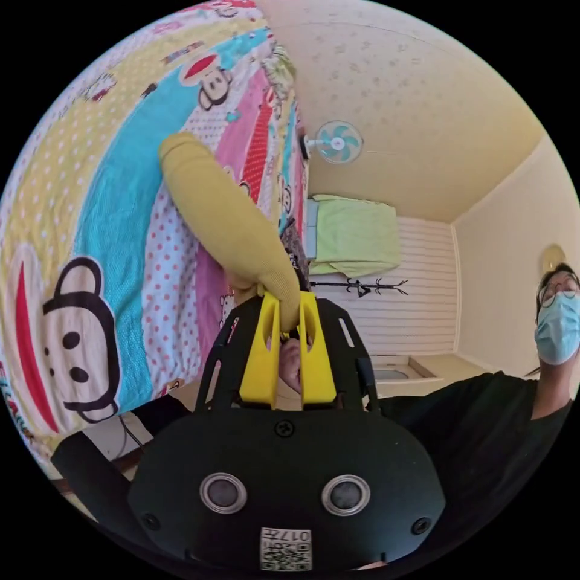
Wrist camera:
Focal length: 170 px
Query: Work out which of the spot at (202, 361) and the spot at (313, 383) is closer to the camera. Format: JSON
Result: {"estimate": "spot at (313, 383)"}
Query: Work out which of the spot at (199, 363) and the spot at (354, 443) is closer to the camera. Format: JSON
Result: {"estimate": "spot at (354, 443)"}
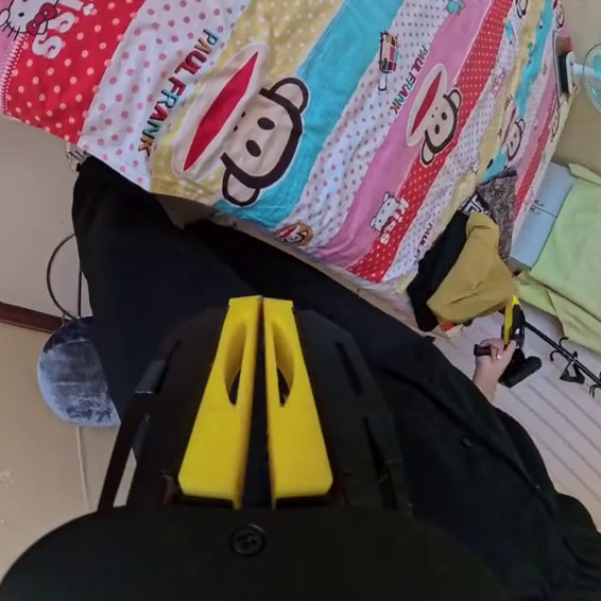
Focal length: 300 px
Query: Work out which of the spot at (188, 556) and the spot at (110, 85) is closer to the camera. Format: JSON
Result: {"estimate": "spot at (188, 556)"}
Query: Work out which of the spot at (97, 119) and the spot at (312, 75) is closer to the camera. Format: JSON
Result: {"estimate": "spot at (97, 119)"}
